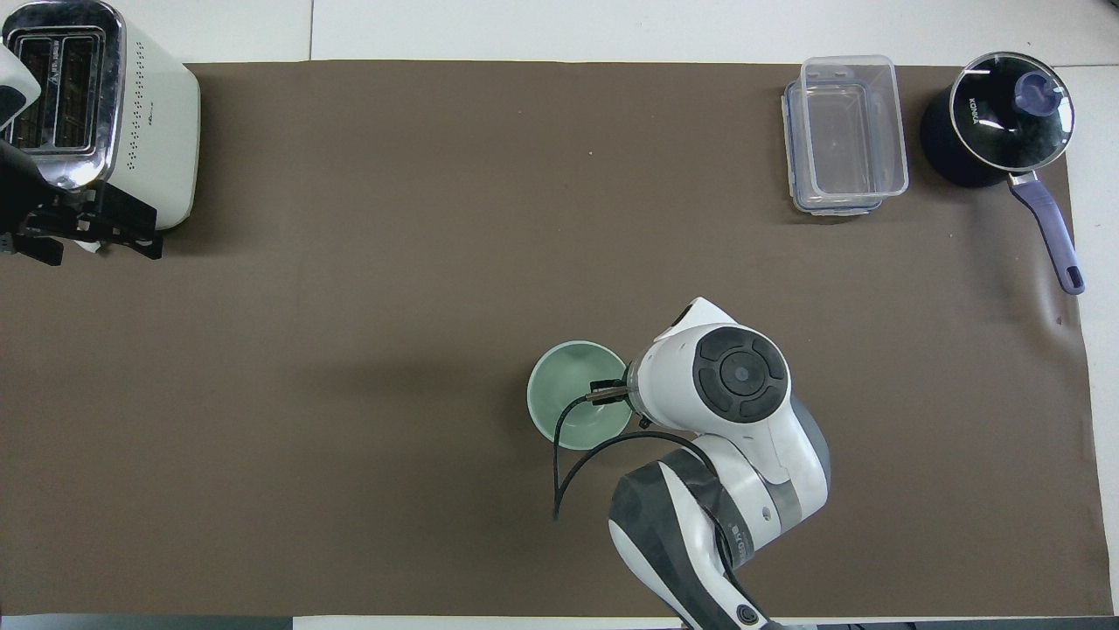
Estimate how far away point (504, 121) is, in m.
0.89
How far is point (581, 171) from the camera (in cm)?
88.5
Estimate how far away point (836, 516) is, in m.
0.82
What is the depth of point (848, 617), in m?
0.81
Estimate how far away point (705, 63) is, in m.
0.90
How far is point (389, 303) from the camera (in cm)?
86.2
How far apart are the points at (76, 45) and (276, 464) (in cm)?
58.0
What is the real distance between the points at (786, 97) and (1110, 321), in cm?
55.8
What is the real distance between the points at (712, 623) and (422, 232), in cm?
65.3
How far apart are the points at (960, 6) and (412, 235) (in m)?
0.90
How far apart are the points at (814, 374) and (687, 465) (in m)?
0.47
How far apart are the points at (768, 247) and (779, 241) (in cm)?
1.8
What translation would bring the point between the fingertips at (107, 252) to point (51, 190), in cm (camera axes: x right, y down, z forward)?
3.5, -3.5, -9.9
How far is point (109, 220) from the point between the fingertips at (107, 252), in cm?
11.1
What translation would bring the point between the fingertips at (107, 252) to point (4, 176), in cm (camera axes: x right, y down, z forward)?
3.4, -3.7, -13.5
